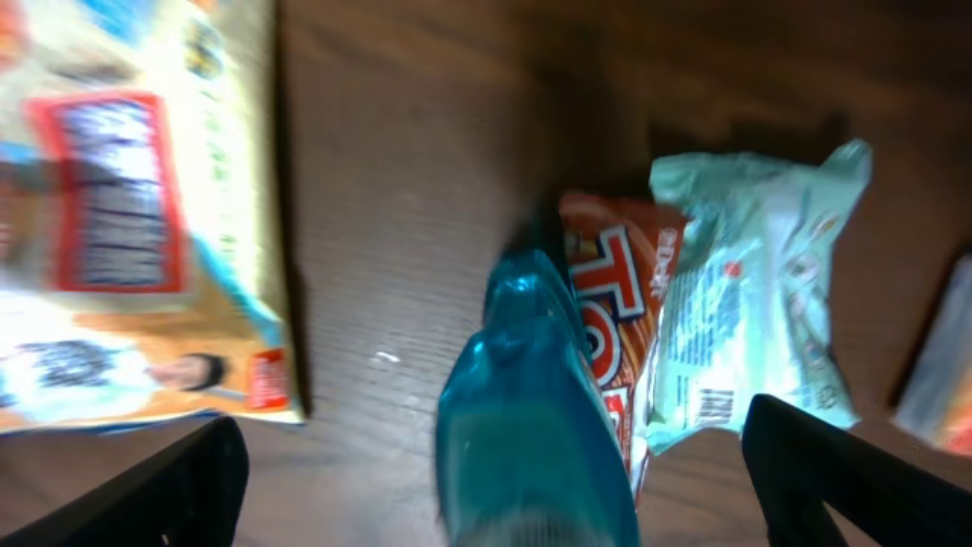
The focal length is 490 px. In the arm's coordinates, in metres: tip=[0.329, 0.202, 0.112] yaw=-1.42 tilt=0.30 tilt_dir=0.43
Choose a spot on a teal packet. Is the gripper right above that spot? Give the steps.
Teal packet: at (744, 335)
Spot straight below the gripper: (507, 310)
Offset right in the image ≈ 0.088 m
Offset up in the image ≈ 0.000 m
Image right, in the arm's axes = (cos(yaw), sin(yaw)) = (cos(-1.42), sin(-1.42)) = (0.150, -0.989)
Image up, in the arm's axes = (-sin(yaw), cos(yaw)) = (0.989, 0.150)
Move = offset right × image right + offset up × image up = 0.088 × (0.150, -0.989) + 0.000 × (0.989, 0.150) = (0.013, -0.087) m
New position = tip + move = (0.329, 0.202) + (0.013, -0.087) = (0.342, 0.115) m
Length of the move = √(0.013² + (-0.087)²) = 0.088 m
Lined up (within 0.02 m)? 0.088 ≥ 0.02, so no
